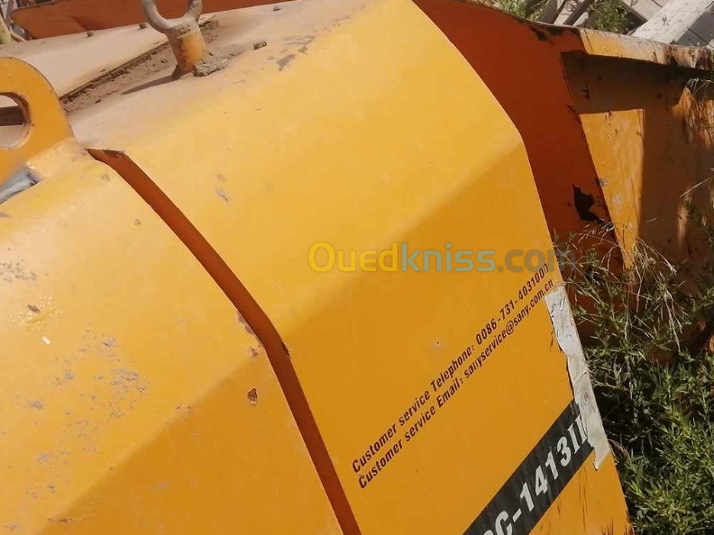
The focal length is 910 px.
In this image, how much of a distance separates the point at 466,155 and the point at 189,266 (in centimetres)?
51

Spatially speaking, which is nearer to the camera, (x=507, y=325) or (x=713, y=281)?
(x=507, y=325)

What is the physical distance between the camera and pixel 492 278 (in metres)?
1.47

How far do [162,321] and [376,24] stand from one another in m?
0.64

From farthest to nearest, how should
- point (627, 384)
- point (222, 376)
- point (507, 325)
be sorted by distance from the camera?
point (627, 384), point (507, 325), point (222, 376)

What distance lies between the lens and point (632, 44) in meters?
2.07

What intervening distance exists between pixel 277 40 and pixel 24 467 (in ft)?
2.56

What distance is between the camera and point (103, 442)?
1.02 meters

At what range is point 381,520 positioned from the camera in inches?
50.8

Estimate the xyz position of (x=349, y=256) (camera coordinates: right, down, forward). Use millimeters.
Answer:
(-9, -16, 1251)

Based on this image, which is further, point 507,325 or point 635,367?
point 635,367

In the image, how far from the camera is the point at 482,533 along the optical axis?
1.47 meters

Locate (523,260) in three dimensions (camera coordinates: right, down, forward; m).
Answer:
(0.29, -0.01, 1.54)

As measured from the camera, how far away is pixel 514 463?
5.01 feet

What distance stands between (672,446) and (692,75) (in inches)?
37.7

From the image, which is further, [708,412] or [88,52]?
[708,412]

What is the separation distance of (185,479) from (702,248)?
184 cm

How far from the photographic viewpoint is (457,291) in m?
1.40

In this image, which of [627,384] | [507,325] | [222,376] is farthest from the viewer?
[627,384]

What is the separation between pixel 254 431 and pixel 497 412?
20.1 inches

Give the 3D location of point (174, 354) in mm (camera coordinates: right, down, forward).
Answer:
(-210, 101, 1081)

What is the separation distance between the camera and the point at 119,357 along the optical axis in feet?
3.46

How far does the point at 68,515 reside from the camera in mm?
982
